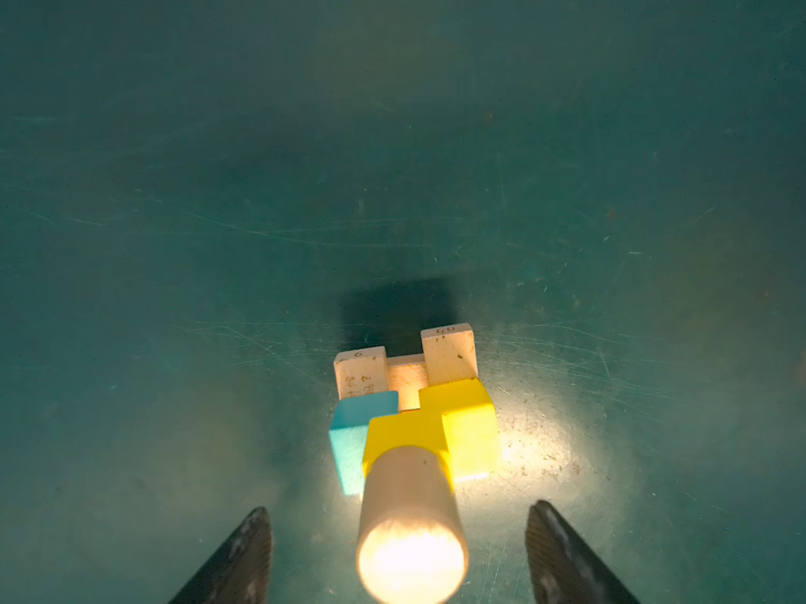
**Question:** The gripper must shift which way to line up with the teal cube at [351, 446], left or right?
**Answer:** Left

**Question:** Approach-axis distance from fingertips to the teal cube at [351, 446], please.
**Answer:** 2.0 inches

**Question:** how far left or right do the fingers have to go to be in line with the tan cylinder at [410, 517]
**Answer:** Right by 0.2 inches

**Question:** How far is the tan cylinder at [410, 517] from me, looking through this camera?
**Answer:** 4.1 inches

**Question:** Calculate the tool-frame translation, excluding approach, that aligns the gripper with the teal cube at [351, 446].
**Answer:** Left by 0.7 inches / down by 1.0 inches

